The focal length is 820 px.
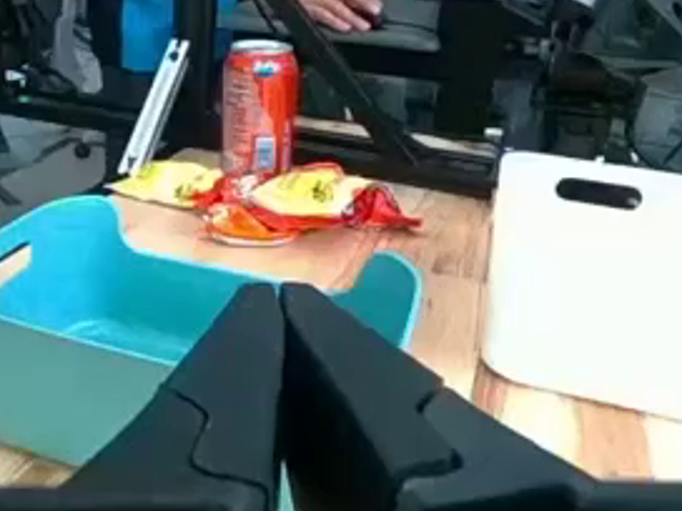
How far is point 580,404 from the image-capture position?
18.55 inches

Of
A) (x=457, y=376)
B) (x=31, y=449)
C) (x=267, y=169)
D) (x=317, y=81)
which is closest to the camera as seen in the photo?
(x=31, y=449)

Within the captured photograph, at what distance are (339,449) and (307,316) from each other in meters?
0.02

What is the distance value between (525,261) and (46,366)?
25.0cm

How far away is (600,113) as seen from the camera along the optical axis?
27.91 inches

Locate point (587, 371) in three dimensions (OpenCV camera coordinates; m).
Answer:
(0.128, 0.060, 0.466)

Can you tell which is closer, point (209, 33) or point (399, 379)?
point (399, 379)

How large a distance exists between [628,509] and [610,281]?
42.0 cm

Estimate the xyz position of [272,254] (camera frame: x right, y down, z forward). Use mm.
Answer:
(-52, -1, 595)

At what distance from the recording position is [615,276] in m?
0.44

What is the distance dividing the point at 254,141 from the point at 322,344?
621 millimetres

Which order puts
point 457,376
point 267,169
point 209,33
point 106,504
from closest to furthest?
point 106,504, point 457,376, point 267,169, point 209,33

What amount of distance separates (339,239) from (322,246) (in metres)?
0.02

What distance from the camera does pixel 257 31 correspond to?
2.616 feet

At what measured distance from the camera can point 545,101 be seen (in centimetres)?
71.3

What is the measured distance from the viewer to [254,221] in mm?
605

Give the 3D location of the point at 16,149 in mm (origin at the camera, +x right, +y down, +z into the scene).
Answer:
(-750, -243, 1779)

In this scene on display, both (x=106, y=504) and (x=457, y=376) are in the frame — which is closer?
(x=106, y=504)

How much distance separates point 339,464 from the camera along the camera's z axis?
0.249 ft

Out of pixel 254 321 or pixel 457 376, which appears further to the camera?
pixel 457 376

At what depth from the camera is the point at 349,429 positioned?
7.3 centimetres

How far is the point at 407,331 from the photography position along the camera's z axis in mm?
369

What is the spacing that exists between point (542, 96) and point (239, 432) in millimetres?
685
